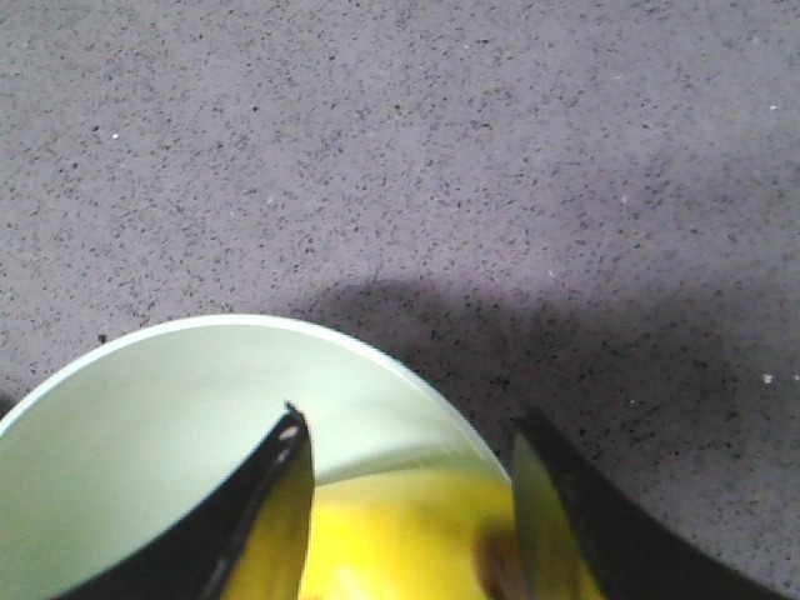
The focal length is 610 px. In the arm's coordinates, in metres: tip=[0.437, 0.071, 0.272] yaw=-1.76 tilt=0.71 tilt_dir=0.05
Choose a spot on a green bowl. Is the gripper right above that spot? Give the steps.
Green bowl: at (126, 438)
Spot straight below the gripper: (453, 465)
Error right in the picture ≈ -0.124 m
Error up in the picture ≈ 0.017 m
Picture right, in the arm's axes = (cos(yaw), sin(yaw)) = (cos(-1.76), sin(-1.76)) = (-0.188, -0.982)
Picture up, in the arm's axes = (-sin(yaw), cos(yaw)) = (0.982, -0.188)
Move = error right × picture right + error up × picture up = -0.124 × (-0.188, -0.982) + 0.017 × (0.982, -0.188) = (0.040, 0.119) m
Goal = tip + move = (0.437, 0.071) + (0.040, 0.119) = (0.477, 0.190) m
Length of the move = √(0.040² + 0.119²) = 0.126 m
Lined up (within 0.02 m)? 0.126 ≥ 0.02, so no
